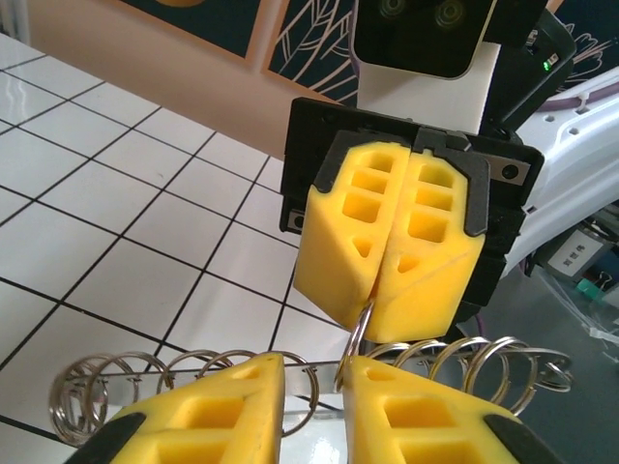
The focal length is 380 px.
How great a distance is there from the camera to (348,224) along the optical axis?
101 millimetres

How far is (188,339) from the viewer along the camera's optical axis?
371 millimetres

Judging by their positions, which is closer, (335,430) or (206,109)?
(335,430)

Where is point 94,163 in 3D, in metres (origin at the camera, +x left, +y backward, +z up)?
(0.276, -0.492, 0.091)

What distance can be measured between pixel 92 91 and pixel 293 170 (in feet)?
1.925

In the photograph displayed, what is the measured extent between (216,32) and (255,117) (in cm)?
15.0

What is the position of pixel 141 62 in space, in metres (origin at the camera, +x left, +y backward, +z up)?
(0.294, -0.672, 0.304)

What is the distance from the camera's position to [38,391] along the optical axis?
29.5cm

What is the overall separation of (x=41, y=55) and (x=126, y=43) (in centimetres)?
13.3

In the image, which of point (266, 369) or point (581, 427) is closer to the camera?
point (266, 369)

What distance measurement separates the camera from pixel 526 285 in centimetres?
66.9

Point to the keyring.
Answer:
(359, 328)

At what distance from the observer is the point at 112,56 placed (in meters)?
0.675

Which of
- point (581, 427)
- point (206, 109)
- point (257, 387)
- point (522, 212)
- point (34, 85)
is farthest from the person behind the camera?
point (206, 109)

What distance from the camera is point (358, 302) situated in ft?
0.304

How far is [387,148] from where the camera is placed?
12.6cm

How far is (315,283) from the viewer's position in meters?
0.109

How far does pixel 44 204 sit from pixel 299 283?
42.1 centimetres
